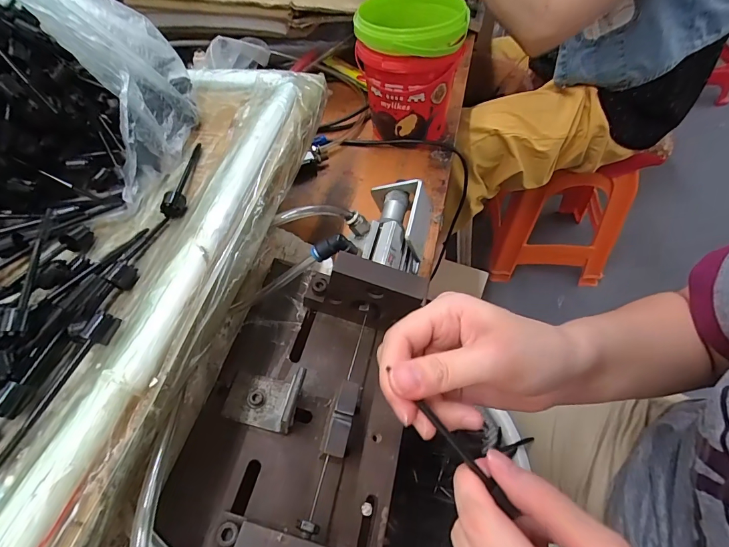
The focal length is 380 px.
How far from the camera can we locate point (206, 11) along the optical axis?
2.019 feet

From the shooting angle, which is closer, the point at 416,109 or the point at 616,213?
the point at 416,109

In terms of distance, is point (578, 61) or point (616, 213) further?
point (616, 213)

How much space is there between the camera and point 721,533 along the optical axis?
8.39 inches

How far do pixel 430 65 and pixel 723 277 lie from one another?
13.57 inches

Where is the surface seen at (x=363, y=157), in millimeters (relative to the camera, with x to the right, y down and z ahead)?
(-1, -163, 533)

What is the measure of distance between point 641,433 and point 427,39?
46.9cm

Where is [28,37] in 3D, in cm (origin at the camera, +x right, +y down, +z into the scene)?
(-25.1, -17.7, 28.3)

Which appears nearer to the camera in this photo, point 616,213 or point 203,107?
point 203,107

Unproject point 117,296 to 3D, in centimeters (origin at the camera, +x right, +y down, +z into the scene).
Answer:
(-16.0, 1.5, 24.9)

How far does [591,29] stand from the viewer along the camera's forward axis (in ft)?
2.12

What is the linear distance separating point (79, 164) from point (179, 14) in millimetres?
494

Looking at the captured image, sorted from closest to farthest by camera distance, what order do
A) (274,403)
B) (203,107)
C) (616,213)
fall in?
(274,403), (203,107), (616,213)

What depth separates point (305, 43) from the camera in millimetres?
666

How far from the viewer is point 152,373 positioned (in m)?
0.20

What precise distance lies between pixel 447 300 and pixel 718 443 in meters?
0.19

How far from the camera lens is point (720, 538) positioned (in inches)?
8.40

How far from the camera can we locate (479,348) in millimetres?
196

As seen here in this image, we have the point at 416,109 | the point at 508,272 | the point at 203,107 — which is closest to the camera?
the point at 203,107

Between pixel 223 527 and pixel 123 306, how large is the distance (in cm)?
14.5

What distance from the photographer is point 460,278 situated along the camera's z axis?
105.9 cm

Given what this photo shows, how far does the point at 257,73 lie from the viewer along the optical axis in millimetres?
376

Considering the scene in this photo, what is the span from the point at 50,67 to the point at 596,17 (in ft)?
2.56
